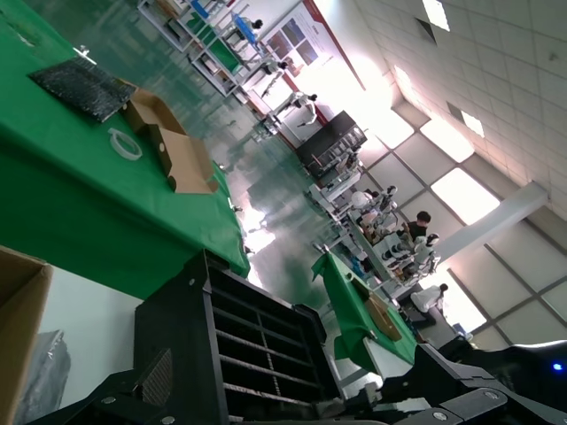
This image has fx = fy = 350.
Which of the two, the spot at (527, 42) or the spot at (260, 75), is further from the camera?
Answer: spot at (260, 75)
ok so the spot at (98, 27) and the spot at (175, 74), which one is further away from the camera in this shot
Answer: spot at (175, 74)
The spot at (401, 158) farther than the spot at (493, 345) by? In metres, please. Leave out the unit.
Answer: 2.09
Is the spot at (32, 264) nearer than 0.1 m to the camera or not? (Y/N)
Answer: N
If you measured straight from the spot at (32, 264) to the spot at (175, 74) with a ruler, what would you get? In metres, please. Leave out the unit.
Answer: 5.79
